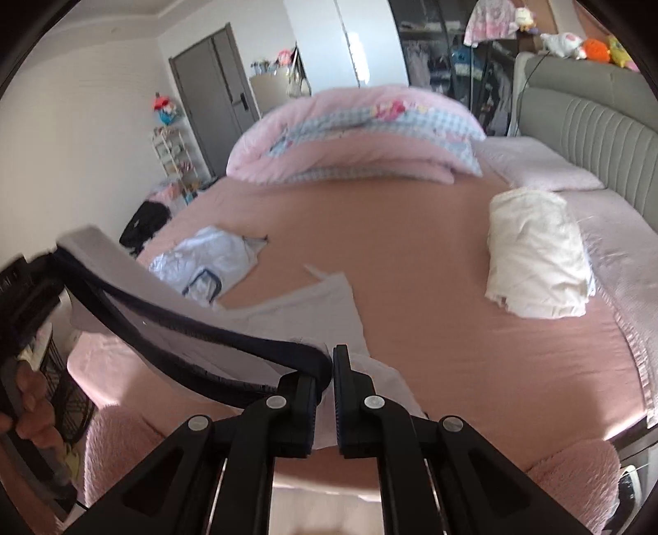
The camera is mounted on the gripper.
The point at (465, 224) farther than the shirt seen at (263, 329) by?
3.7 inches
Work out how far the point at (395, 336) is from the camera's viewpoint.
14.2 inches
Give the depth of the bed seen at (432, 288) relative to the camera.
16.2 inches
How far from the camera would you say the point at (415, 209) is?
24.1 inches
How far does the shirt seen at (263, 329) sit from the bed seen at (432, 288)?
11.8 inches
What's the camera depth reading for the point at (248, 295)?
20.0 inches
How far does the point at (154, 133) lie from the point of view of this shot?
69.2 inches
Could you estimate how far the point at (498, 189) is from the camera?
24.4 inches
